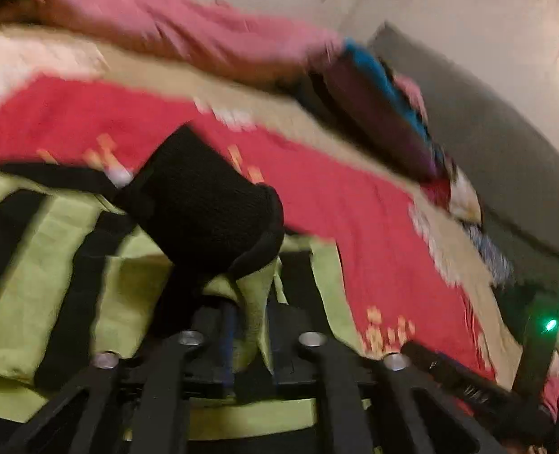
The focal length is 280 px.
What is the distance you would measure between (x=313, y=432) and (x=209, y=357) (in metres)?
0.181

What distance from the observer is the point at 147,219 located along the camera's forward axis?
10.0cm

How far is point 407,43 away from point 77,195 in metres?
2.064

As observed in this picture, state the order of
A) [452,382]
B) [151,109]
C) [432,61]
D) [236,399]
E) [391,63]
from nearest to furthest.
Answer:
[452,382], [236,399], [151,109], [432,61], [391,63]

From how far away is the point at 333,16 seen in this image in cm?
211.9

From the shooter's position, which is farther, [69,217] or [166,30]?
[166,30]

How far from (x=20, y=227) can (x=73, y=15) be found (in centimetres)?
70.9

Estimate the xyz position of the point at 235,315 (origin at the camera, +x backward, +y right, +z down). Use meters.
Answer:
(-0.094, -0.015, 0.032)

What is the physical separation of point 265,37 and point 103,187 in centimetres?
63.7

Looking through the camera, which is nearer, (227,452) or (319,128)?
(227,452)

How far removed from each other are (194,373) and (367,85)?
2.405 ft

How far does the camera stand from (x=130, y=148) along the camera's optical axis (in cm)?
29.3

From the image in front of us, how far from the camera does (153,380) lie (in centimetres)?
5.5

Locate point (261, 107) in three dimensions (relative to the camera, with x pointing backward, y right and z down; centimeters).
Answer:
(-62.4, -3.9, -28.8)

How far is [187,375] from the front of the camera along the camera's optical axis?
63mm

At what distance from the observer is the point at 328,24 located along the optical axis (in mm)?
2188

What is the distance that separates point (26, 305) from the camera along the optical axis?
11.9 cm

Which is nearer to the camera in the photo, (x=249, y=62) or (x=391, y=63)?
(x=249, y=62)

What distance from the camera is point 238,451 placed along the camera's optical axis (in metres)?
0.148

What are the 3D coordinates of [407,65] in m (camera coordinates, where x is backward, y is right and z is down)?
(-1.437, 0.867, -1.034)

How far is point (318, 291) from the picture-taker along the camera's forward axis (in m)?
0.296

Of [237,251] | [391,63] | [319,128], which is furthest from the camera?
[391,63]

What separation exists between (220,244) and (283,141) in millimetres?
433
